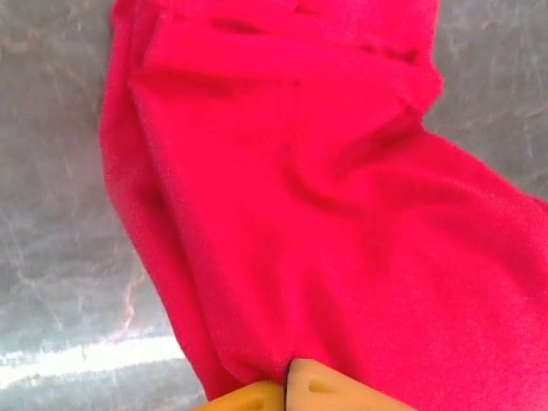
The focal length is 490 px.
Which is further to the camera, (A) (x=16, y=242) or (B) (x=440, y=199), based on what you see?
(A) (x=16, y=242)

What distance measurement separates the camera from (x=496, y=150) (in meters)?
0.287

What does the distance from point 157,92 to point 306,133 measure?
5.9 cm

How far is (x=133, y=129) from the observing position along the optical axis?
7.25 inches

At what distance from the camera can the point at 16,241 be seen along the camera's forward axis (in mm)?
189

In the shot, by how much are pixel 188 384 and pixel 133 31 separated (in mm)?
155

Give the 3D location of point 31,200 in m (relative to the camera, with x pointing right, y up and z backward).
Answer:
(-0.094, 0.002, -0.190)

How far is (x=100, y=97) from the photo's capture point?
0.195 metres

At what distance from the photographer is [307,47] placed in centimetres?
20.6

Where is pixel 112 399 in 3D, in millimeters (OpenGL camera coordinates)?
(-71, -85, -212)

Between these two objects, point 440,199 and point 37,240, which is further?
point 37,240

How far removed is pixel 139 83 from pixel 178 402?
0.143 meters

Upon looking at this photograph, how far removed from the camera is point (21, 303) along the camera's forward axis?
0.193 m

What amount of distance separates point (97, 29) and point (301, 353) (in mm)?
155

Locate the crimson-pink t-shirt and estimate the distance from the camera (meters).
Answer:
[310, 198], 0.180 meters

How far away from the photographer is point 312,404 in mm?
75

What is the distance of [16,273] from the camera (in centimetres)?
19.0

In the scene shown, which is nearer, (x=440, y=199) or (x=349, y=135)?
(x=440, y=199)
